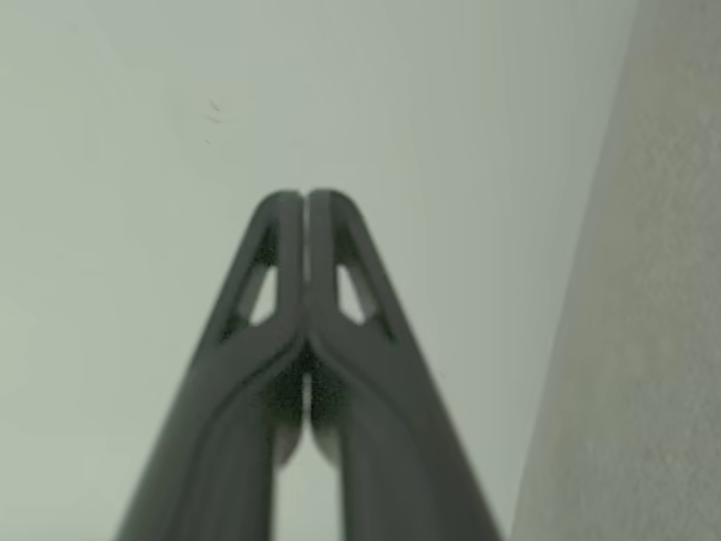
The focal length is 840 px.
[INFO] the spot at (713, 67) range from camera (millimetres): 289
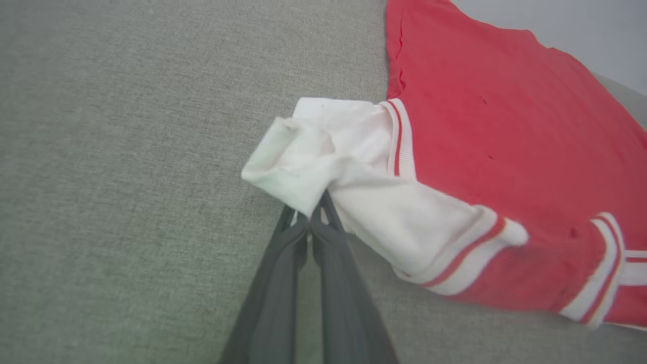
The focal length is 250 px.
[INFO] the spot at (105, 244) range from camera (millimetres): 105
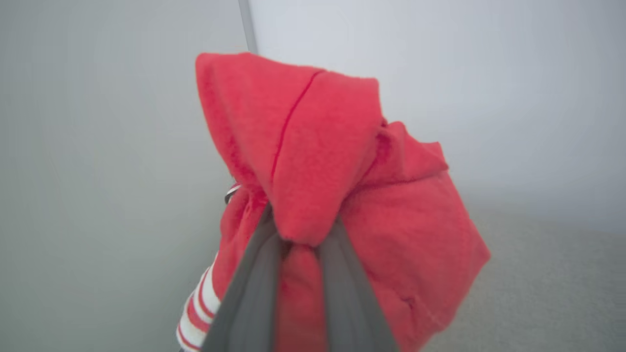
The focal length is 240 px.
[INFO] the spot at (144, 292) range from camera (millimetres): 408
